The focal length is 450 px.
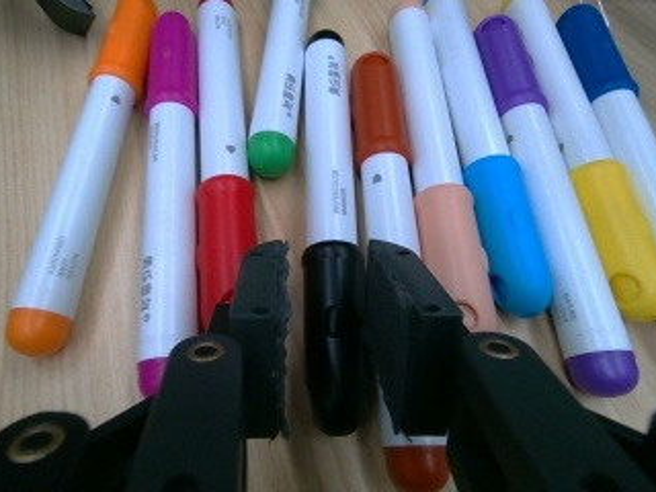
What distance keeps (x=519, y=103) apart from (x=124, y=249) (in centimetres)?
13.9

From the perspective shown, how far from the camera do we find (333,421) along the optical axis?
110mm

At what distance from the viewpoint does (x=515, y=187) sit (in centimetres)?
13.9

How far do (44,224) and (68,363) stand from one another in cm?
4.0

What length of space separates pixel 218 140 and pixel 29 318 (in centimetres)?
7.3

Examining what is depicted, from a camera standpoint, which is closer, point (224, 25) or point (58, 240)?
point (58, 240)

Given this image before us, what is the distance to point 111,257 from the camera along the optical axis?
13.1cm

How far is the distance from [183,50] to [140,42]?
17 millimetres

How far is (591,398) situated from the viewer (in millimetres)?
127

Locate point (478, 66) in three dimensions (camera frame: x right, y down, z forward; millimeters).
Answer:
(53, -64, 163)

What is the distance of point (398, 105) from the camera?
0.153 m

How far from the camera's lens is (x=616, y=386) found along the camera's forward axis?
11.9 cm

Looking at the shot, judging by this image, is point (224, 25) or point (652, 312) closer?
point (652, 312)

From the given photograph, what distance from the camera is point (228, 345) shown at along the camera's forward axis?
0.069 metres

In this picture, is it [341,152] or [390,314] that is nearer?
[390,314]

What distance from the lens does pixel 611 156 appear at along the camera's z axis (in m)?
0.150

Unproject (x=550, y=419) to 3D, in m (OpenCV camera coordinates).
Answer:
(0.027, 0.021, 0.056)
